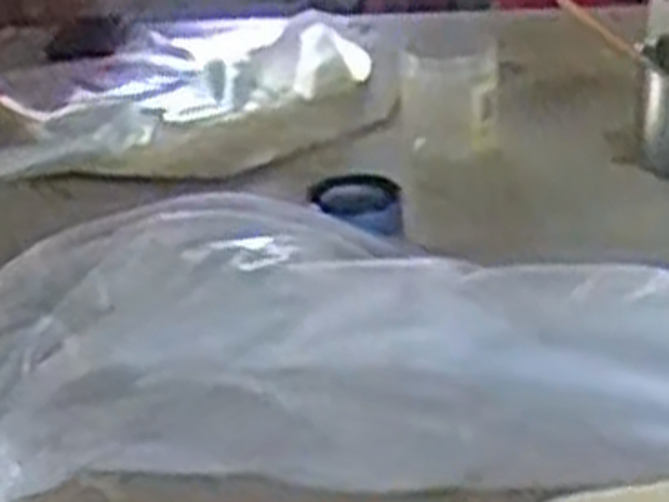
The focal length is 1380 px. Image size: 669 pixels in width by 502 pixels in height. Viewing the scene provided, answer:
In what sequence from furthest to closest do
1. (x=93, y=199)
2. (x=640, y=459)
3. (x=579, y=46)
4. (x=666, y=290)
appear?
(x=579, y=46) > (x=93, y=199) > (x=666, y=290) > (x=640, y=459)

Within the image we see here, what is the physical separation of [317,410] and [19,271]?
29.7 cm

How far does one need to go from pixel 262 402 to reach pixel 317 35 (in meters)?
0.638

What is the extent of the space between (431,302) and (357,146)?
0.446m

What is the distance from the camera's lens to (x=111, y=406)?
2.958 ft

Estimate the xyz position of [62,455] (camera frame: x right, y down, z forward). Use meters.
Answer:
(-0.171, 0.129, 0.876)

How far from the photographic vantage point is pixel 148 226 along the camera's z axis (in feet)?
3.404

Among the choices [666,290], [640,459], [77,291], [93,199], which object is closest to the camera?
[640,459]

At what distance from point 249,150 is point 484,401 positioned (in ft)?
1.592

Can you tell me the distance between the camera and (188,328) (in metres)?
0.946

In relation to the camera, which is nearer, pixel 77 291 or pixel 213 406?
pixel 213 406

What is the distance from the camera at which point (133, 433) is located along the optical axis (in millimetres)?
873

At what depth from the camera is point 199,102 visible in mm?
1301

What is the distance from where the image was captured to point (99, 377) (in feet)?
3.068

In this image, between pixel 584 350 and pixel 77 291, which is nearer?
pixel 584 350

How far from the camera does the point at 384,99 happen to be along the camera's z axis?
134.0 centimetres

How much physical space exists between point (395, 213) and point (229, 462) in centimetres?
31.9

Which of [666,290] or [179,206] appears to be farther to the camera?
[179,206]

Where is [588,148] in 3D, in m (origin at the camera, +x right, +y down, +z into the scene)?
(0.212, -0.086, 1.146)

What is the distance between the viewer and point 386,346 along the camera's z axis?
0.900 m

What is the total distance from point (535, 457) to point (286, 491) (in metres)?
0.149

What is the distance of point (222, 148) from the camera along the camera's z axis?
3.976 ft

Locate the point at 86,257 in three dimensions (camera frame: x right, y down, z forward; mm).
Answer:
(-184, 5, 1031)
